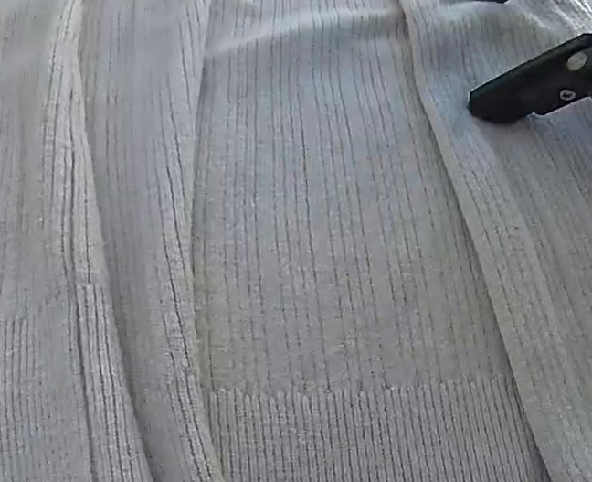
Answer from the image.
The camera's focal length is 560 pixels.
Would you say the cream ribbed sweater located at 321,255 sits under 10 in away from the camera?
Yes
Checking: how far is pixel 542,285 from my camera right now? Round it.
Approximately 7 in
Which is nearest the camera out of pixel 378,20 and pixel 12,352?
Pixel 12,352
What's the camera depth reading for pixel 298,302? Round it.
Approximately 7 in
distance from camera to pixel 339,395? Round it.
Approximately 6 in
